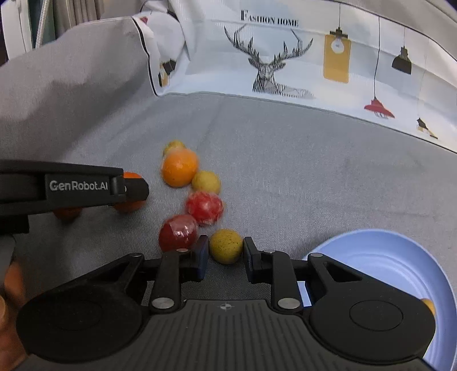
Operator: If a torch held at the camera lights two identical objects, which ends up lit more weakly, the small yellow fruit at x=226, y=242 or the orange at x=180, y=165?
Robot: the orange
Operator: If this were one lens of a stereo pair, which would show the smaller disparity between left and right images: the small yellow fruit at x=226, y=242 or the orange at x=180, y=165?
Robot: the orange
